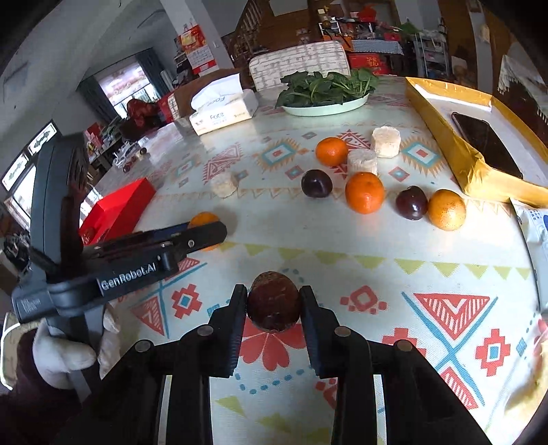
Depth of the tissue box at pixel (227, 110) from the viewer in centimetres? 37.3 centimeters
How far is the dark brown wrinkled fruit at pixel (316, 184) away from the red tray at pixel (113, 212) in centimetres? 42.7 centimeters
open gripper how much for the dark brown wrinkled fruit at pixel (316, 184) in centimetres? 2.8 centimeters
